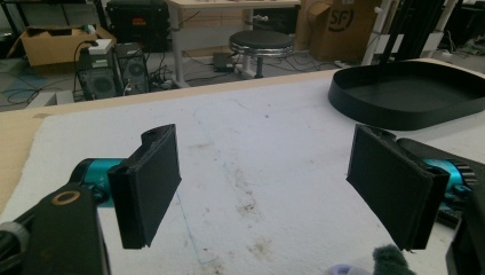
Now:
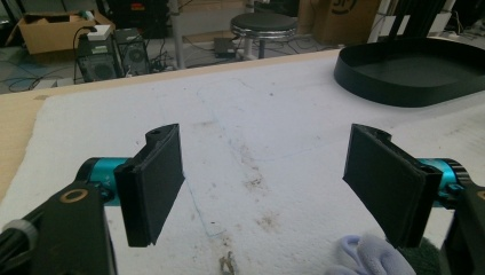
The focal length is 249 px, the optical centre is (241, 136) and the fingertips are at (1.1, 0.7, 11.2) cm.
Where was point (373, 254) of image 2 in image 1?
out of view
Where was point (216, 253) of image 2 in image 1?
out of view
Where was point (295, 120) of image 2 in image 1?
[289, 143]
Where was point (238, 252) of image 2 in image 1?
out of view
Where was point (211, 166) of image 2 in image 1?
[205, 190]
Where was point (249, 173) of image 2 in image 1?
[243, 198]
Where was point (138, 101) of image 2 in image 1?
[136, 122]
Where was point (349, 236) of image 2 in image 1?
[340, 265]
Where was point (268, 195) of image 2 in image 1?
[261, 221]
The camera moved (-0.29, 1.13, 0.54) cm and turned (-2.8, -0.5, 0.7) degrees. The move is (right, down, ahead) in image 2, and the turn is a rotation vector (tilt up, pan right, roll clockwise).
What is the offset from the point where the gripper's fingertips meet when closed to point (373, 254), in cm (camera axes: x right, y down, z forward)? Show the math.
Match in image 1: out of view, so can't triangulate
Estimated depth ≈ 12.1 cm
Right of the camera = (x - centre x) · depth / focal length = (373 - 241) · 12.1 / 249 = 6.4 cm
Down from the camera = (y - centre y) · depth / focal length = (254 - 136) · 12.1 / 249 = 5.7 cm
From the fingertips = (right, down, depth) - fingertips = (6.4, 5.7, 12.1) - (1.1, 0.7, 11.2) = (5.3, 5.0, 0.9) cm
Is that point where the fingertips would close? no
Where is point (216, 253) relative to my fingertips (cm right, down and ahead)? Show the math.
Match in image 1: out of view, so can't triangulate
Estimated depth ≈ 15.8 cm
Right of the camera = (x - centre x) · depth / focal length = (216 - 241) · 15.8 / 249 = -1.6 cm
Down from the camera = (y - centre y) · depth / focal length = (253 - 136) · 15.8 / 249 = 7.4 cm
From the fingertips = (right, down, depth) - fingertips = (-1.6, 7.4, 15.8) - (1.1, 0.7, 11.2) = (-2.7, 6.7, 4.6) cm
Is that point where the fingertips would close? no
